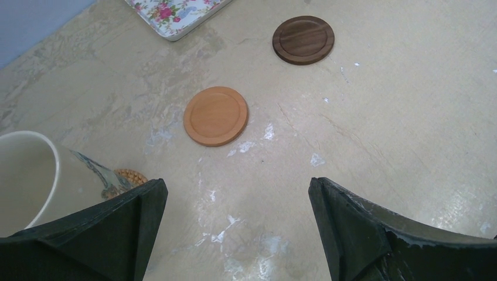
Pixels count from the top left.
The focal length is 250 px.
Left of the end effector or right of it, where's the cream printed cup near (55, 182)? Answer: left
How far to the side of the end effector does the floral tray near (173, 17) lie? Report lengths in centimeters. Answer: 12.9cm to the left
Still short of the floral tray near (173, 17) after the jaws advance 69cm straight ahead? Yes or no? Answer: no
From this vantage point, how far off is the cream printed cup near (55, 182)? Report lengths in centimeters. Answer: approx. 18.1cm
